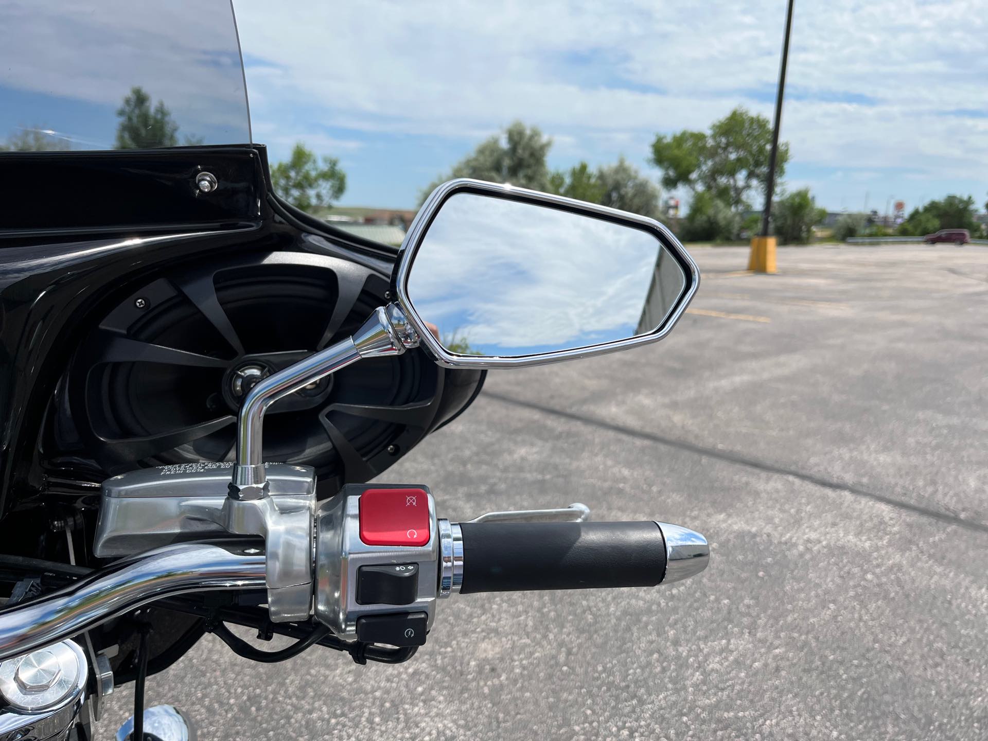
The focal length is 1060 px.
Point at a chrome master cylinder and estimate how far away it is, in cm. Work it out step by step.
Position in the image: (213, 518)
Edge pixels: (103, 496), (310, 542)
Apparent size = √((310 - 103)² + (542 - 496)²) = 212 px
True size ≈ 13.1 cm
Depth = focal length × true size / apparent size = 1060 × 13.1 / 212 = 65.5 cm
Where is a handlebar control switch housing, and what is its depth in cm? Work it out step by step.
Position in the image: (376, 563)
Edge pixels: (376, 642), (378, 484)
Apparent size = √((378 - 376)² + (642 - 484)²) = 158 px
True size ≈ 8.7 cm
Depth = focal length × true size / apparent size = 1060 × 8.7 / 158 = 58.4 cm
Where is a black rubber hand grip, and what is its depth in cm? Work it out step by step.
Position in the image: (560, 556)
Edge pixels: (463, 557), (665, 553)
Apparent size = √((665 - 463)² + (557 - 553)²) = 202 px
True size ≈ 11.9 cm
Depth = focal length × true size / apparent size = 1060 × 11.9 / 202 = 62.4 cm
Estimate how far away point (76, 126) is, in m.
0.721
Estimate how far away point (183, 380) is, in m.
0.858
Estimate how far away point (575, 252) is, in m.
0.774
